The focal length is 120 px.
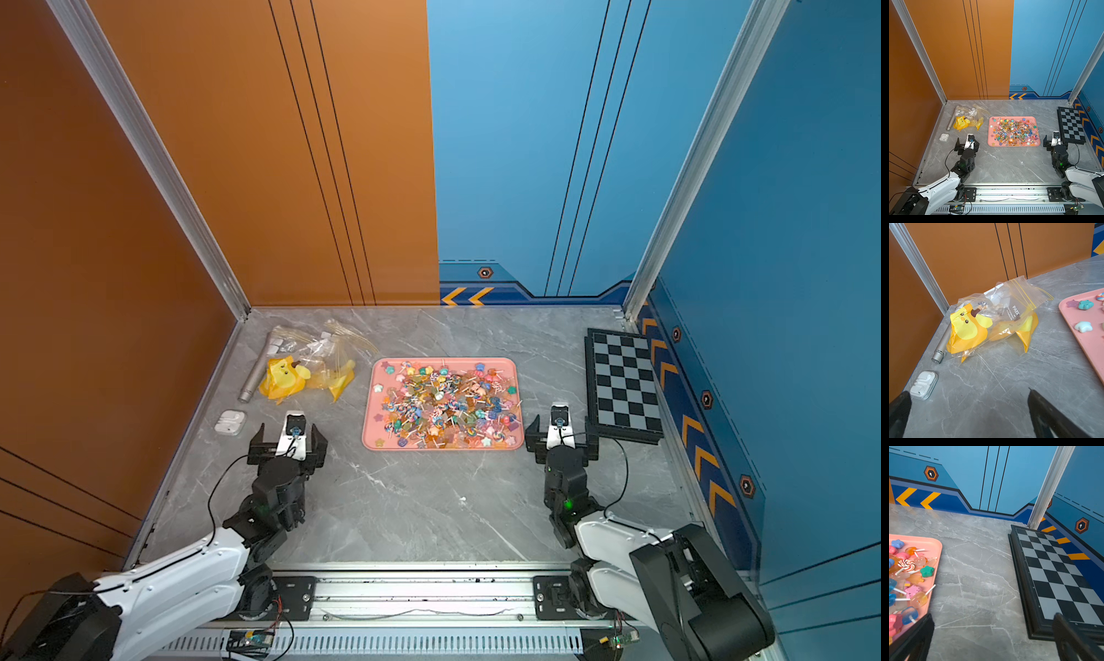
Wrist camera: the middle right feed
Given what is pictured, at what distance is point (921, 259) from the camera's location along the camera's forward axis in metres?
0.461

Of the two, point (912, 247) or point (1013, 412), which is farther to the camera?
point (912, 247)

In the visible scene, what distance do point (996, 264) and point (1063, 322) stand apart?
341 mm

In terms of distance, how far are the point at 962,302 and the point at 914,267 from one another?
0.954 ft

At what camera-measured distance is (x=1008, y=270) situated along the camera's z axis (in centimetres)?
51.6

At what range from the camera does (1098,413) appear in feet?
0.587

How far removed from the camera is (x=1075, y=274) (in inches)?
16.54

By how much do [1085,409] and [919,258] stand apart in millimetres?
640

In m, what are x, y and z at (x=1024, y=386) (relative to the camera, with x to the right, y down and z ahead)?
(0.043, 0.087, 0.220)

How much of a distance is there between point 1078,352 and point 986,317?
17.2cm

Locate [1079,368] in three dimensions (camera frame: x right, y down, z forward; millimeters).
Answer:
(123, 55, 221)

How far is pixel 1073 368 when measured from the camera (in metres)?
0.223

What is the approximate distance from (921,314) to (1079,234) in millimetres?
606

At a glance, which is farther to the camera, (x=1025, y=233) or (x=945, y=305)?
(x=945, y=305)

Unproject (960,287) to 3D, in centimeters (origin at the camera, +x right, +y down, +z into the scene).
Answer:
(-17.2, -19.4, 55.2)

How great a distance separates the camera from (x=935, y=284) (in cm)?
52.8

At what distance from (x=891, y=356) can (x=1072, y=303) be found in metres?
0.478

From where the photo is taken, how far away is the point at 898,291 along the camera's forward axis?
1.120 ft

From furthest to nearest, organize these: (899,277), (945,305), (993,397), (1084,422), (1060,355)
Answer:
(945,305), (899,277), (1060,355), (993,397), (1084,422)

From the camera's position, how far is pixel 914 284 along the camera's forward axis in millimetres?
428

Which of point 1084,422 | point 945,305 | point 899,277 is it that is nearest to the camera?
point 1084,422

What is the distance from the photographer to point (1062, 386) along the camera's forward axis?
0.208 metres

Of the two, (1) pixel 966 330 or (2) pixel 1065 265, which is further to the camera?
(2) pixel 1065 265
